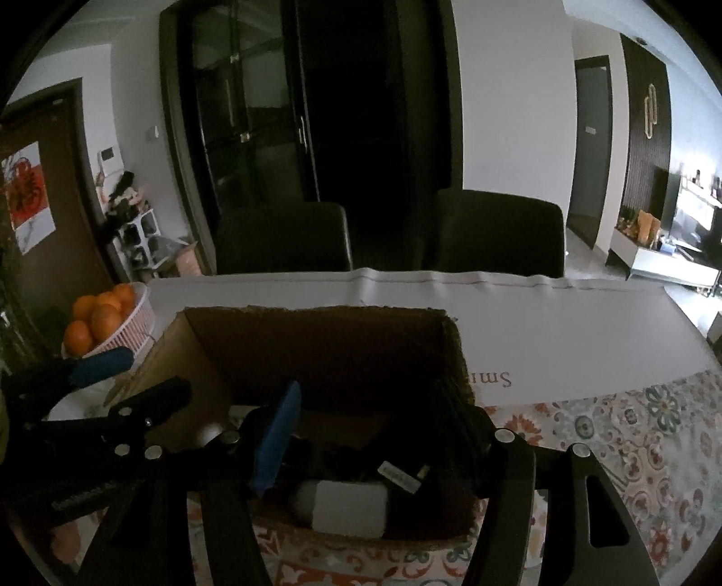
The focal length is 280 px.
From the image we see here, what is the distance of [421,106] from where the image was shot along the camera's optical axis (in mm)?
1082

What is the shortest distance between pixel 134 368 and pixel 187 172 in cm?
142.9

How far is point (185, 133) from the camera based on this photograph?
112.0 cm

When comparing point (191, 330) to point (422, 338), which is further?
point (191, 330)

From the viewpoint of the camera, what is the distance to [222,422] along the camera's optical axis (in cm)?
25.8

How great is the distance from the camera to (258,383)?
0.266 m

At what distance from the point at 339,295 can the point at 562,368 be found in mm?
371

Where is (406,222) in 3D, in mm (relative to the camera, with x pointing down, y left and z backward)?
(-479, -225, -1462)

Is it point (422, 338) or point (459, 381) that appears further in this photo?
point (422, 338)

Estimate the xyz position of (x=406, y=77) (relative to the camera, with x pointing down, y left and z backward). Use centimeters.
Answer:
(-113.3, -20.2, -98.9)

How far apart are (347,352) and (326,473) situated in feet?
0.398

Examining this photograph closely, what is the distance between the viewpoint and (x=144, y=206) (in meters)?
1.283

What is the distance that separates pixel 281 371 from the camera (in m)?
0.245

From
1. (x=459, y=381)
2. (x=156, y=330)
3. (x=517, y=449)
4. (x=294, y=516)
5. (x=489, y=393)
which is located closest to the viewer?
(x=517, y=449)

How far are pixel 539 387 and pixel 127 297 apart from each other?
74.3 cm

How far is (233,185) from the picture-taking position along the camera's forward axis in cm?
136.5

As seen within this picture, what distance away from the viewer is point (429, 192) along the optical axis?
53.09 inches
